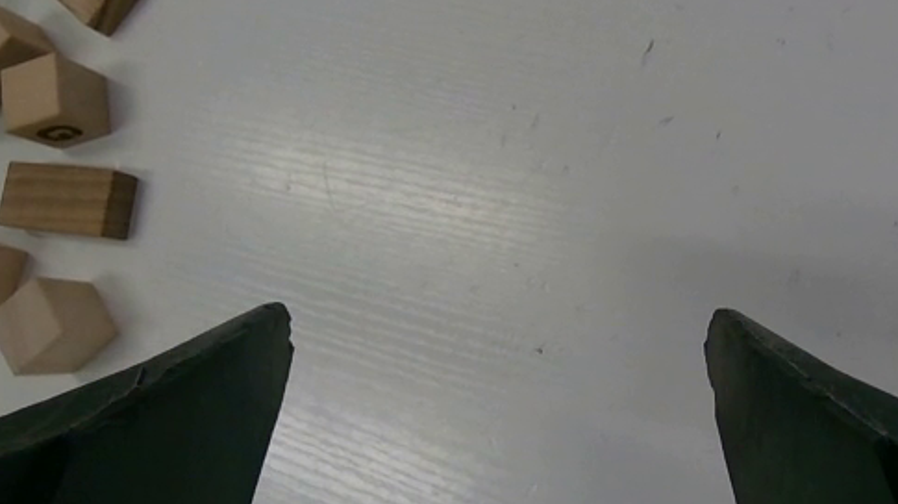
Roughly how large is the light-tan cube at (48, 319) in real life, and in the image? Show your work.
Real size ~ 4.1 cm
Opposite edges: (29, 280), (73, 370)
Size in the image = sqrt((73 - 29)**2 + (370 - 280)**2) = 100 px
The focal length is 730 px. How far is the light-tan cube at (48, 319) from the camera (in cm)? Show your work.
Depth = focal length * real size / size in the image = 730 * 4.1 / 100 = 29.9 cm
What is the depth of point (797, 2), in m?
0.271
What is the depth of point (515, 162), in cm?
28.7
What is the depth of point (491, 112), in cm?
29.2
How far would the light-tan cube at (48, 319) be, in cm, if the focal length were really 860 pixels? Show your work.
Depth = focal length * real size / size in the image = 860 * 4.1 / 100 = 35.3 cm
